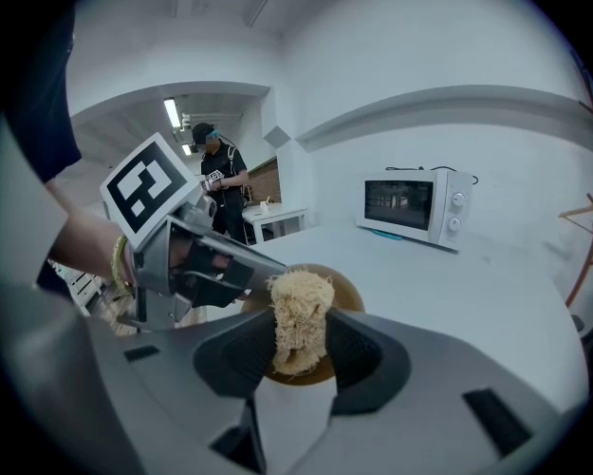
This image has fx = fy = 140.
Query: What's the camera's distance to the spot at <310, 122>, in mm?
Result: about 1089 mm
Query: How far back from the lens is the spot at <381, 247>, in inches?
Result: about 17.3 in
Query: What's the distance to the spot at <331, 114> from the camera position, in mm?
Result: about 894 mm
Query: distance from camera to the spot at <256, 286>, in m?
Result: about 0.127 m
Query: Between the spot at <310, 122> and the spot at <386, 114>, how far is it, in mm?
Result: about 660 mm
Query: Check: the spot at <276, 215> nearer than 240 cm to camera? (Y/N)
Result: Y
